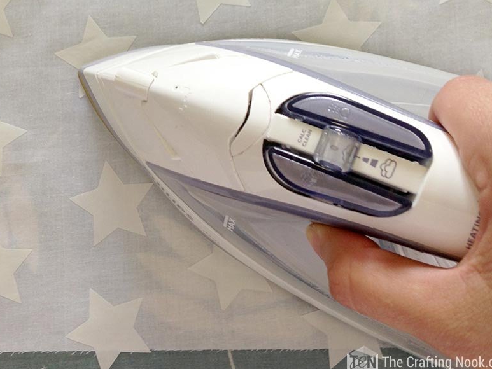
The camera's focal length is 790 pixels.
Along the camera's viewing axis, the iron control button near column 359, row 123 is 33.4 cm out.
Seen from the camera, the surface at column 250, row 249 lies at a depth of 41.2 cm.
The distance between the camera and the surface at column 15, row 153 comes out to 44.2 cm.
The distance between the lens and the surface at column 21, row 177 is 44.1 cm.
